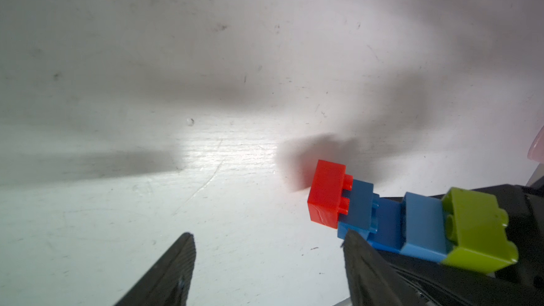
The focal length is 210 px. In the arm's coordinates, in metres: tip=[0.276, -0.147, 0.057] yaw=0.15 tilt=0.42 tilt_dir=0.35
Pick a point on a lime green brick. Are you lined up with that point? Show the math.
Lime green brick: at (483, 251)
Spot straight below the gripper: (242, 181)
Offset right in the picture ≈ 0.097 m
Offset up in the picture ≈ -0.011 m
Picture right, in the arm's axes = (cos(yaw), sin(yaw)) = (cos(0.15), sin(0.15)) = (0.989, 0.149)
Picture up, in the arm's axes = (-sin(yaw), cos(yaw)) = (-0.149, 0.989)
Move = offset right · picture right + offset up · picture up = 0.097 · (0.989, 0.149) + (-0.011) · (-0.149, 0.989) = (0.098, 0.004) m
New position = tip + move = (0.276, -0.147) + (0.098, 0.004) = (0.374, -0.143) m
Length of the move = √(0.098² + 0.004²) = 0.098 m
Lined up (within 0.02 m)? 0.098 ≥ 0.02, so no
